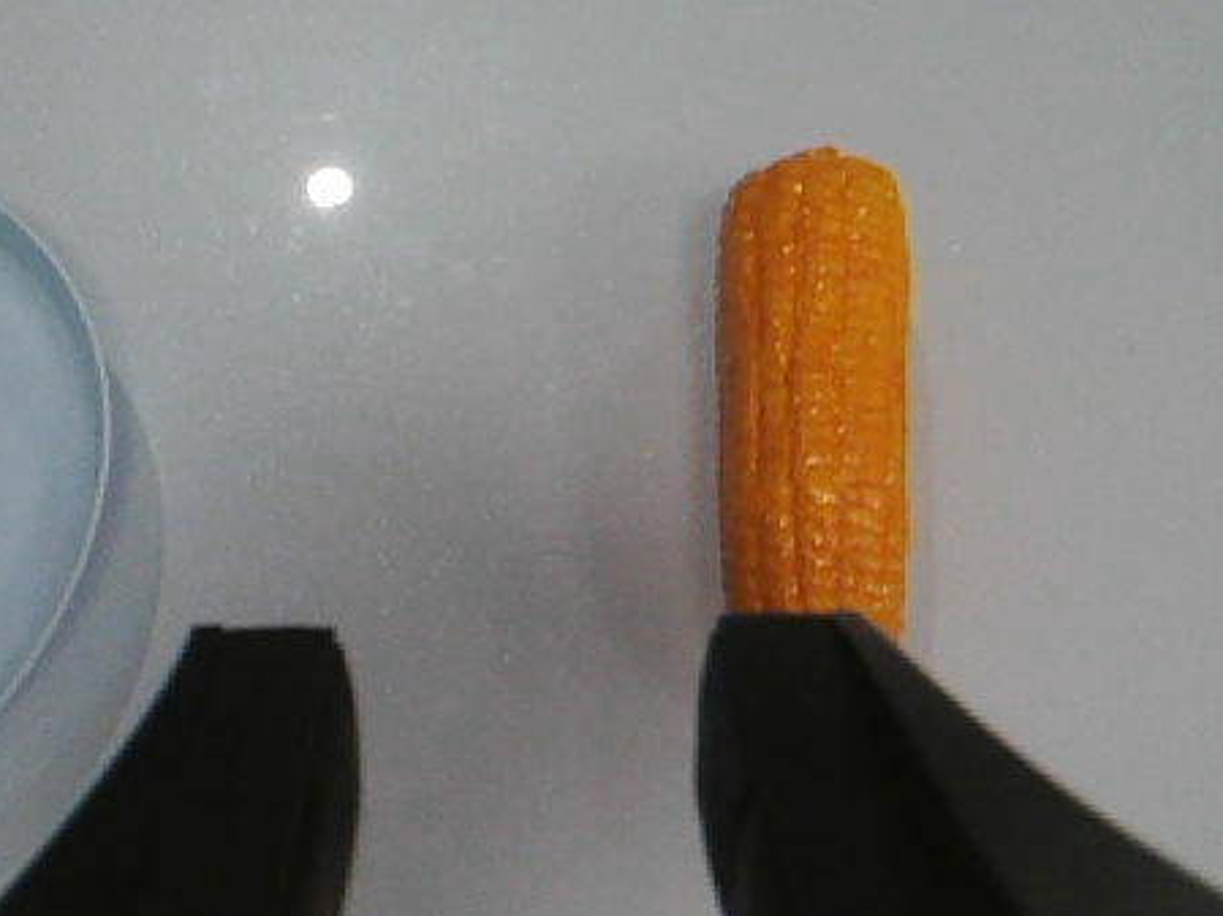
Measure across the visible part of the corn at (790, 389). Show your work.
True size ~ 4.0 cm
Edge pixels: (717, 389), (902, 391)
Size in pixels = sqrt((902 - 717)**2 + (391 - 389)**2) = 185 px
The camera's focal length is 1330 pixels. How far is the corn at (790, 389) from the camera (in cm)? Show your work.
Distance from the camera = focal length * true size / size in pixels = 1330 * 4.0 / 185 = 28.8 cm
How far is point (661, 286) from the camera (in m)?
0.343
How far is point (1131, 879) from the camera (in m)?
0.078
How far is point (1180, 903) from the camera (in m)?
0.076
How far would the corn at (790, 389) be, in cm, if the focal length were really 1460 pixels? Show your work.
Distance from the camera = focal length * true size / size in pixels = 1460 * 4.0 / 185 = 31.6 cm
